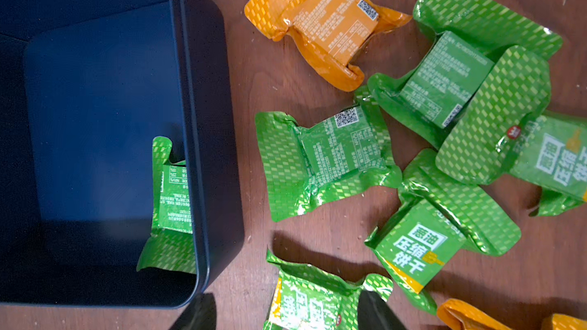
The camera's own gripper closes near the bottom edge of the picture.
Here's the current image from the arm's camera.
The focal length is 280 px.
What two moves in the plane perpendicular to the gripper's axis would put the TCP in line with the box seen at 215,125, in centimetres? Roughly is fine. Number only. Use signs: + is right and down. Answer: (-5, -3)
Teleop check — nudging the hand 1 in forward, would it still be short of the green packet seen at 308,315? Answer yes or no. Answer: Yes.
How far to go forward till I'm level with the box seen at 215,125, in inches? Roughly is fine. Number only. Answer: 4
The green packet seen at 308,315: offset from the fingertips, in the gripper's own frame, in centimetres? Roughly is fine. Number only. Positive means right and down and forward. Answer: (1, 7, 5)
